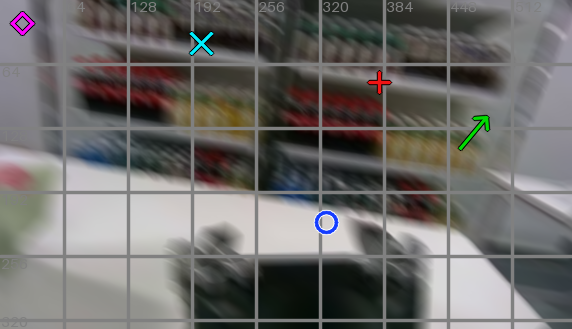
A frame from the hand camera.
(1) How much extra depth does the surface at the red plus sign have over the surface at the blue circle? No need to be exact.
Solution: 0.7 metres
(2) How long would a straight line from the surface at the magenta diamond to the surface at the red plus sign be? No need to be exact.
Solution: 2.2 metres
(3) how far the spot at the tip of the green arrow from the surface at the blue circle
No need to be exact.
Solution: 1.1 metres
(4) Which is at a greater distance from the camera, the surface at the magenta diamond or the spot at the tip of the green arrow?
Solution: the surface at the magenta diamond
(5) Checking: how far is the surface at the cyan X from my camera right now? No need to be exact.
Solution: 1.3 metres
